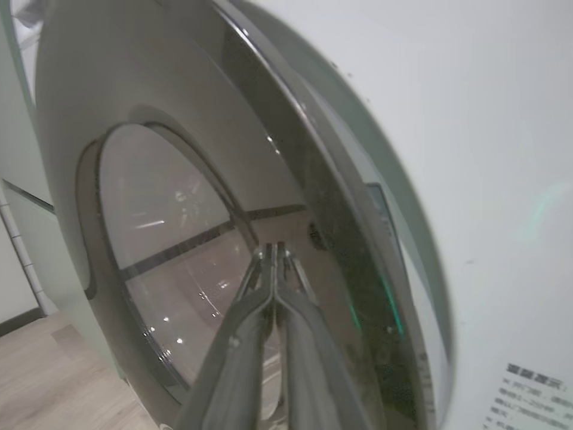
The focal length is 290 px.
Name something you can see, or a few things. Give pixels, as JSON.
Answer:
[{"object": "door", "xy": [165, 239]}]

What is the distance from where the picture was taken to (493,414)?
12.0 centimetres

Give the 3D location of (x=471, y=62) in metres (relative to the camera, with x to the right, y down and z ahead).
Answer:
(0.057, -0.047, 0.090)

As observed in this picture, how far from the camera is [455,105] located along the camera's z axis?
0.094m

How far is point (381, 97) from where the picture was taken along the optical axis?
0.356 feet

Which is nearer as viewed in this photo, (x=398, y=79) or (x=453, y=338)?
(x=398, y=79)

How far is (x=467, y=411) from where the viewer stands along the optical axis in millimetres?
131

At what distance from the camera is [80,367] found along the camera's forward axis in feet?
2.475

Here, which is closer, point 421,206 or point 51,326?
point 421,206

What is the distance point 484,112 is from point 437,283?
69mm

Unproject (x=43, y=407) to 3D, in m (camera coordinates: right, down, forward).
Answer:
(-0.573, 0.455, 0.645)

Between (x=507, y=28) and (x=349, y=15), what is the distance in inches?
2.01

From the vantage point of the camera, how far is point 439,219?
10.9cm

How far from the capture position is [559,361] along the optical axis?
99mm

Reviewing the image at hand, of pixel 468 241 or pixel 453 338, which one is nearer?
pixel 468 241

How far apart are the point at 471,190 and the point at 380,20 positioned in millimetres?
67

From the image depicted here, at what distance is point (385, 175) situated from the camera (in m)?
0.119

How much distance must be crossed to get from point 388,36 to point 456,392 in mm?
154
